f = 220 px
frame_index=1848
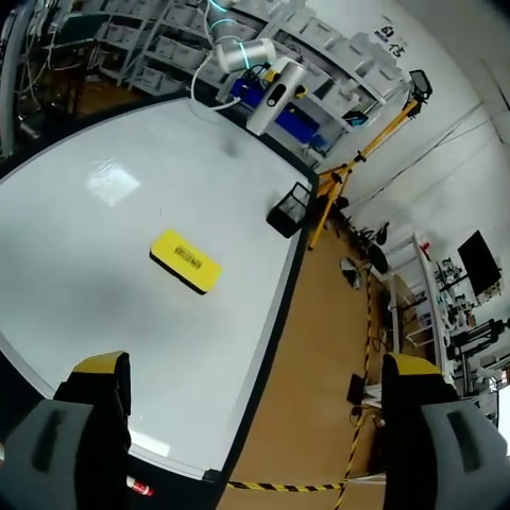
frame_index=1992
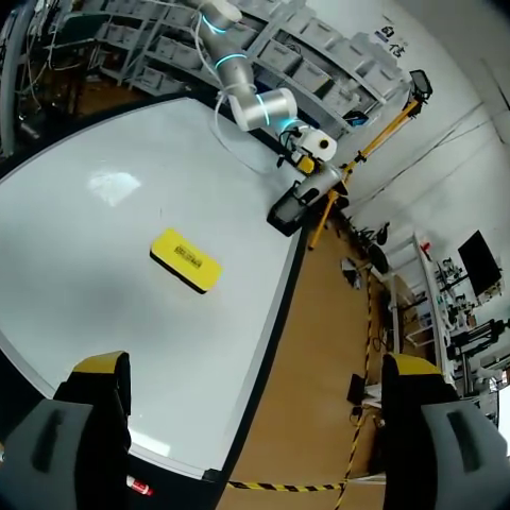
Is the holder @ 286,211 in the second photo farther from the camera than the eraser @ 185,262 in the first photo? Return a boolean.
True
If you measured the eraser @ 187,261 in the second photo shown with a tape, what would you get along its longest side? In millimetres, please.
112 mm.
